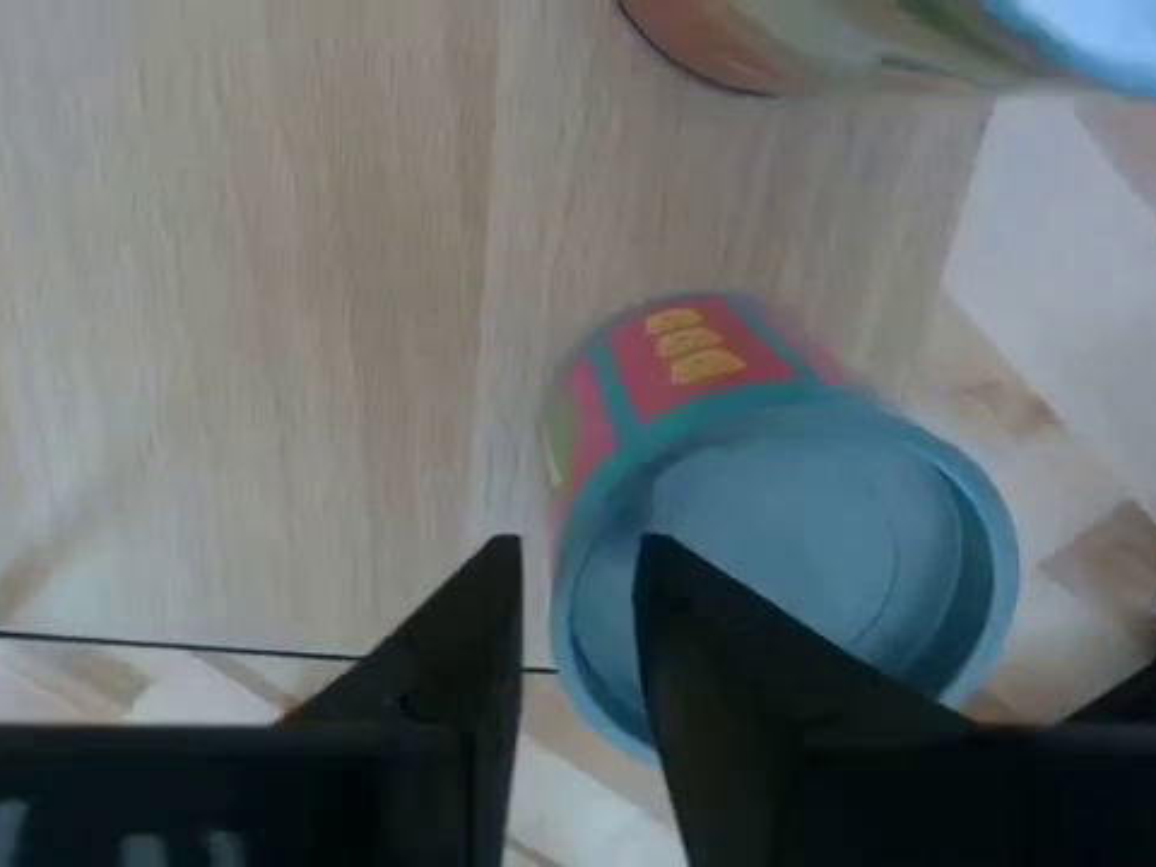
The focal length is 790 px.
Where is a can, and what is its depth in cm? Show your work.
Pixel: (718, 444)
Endpoints: (554, 546), (980, 469)
Apparent size = sqrt((980 - 554)**2 + (546 - 469)**2) = 433 px
Actual size ~ 5.9 cm
Depth = focal length * actual size / apparent size = 790 * 5.9 / 433 = 10.8 cm
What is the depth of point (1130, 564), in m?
0.231
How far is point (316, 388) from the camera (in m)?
0.162
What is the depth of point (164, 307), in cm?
15.5
